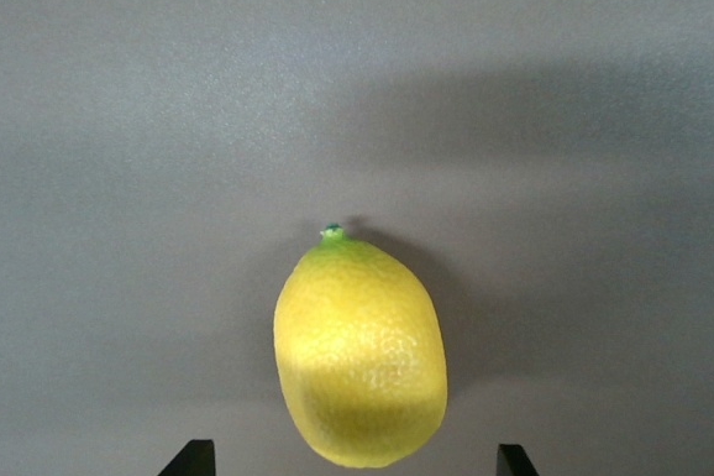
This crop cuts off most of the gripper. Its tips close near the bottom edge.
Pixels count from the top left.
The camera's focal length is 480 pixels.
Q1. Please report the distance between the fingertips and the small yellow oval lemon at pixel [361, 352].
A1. 4.2cm.

